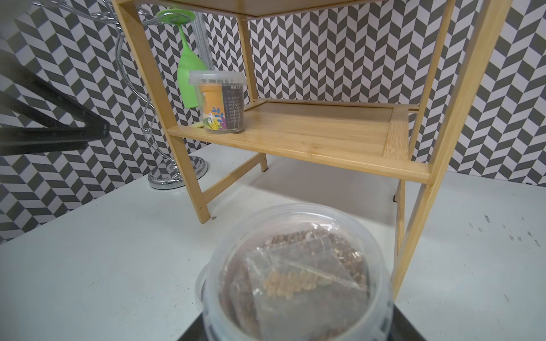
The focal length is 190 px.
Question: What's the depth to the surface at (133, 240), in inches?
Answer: 13.3 inches.

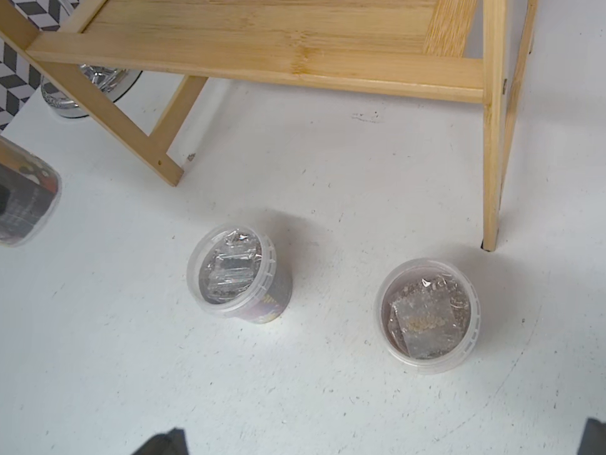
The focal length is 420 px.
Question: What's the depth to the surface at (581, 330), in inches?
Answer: 11.1 inches.

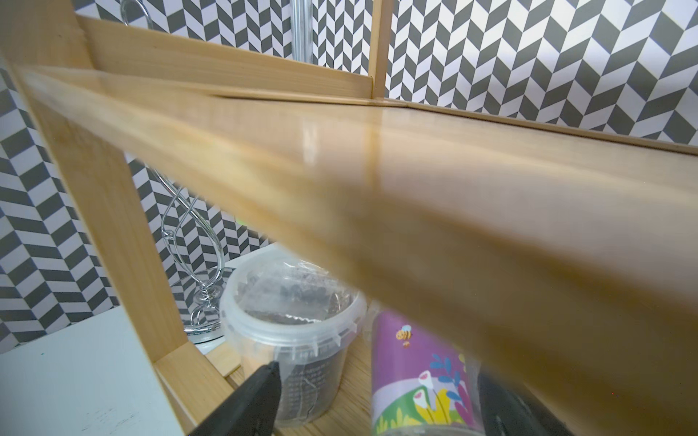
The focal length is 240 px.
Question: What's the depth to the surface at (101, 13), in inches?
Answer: 13.7 inches.

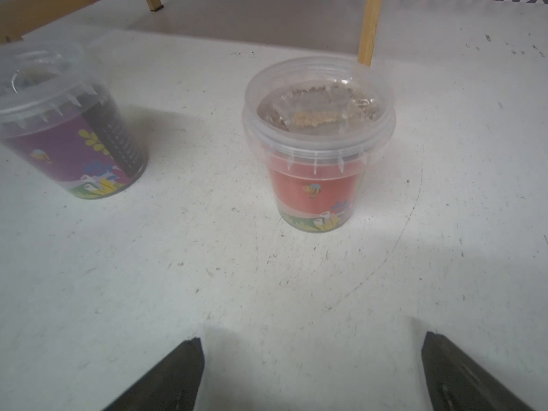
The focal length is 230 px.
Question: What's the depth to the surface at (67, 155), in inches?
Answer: 5.4 inches.

